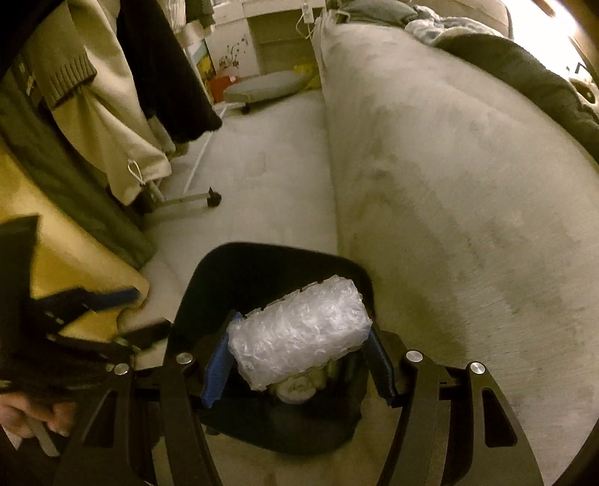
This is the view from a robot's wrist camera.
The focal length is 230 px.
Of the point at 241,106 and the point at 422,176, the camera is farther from the point at 241,106.
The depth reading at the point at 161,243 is 65.7 centimetres.
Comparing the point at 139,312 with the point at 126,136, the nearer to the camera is the point at 126,136.
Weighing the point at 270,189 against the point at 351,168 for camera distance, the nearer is the point at 351,168.
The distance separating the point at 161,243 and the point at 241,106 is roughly 83.7 centimetres.
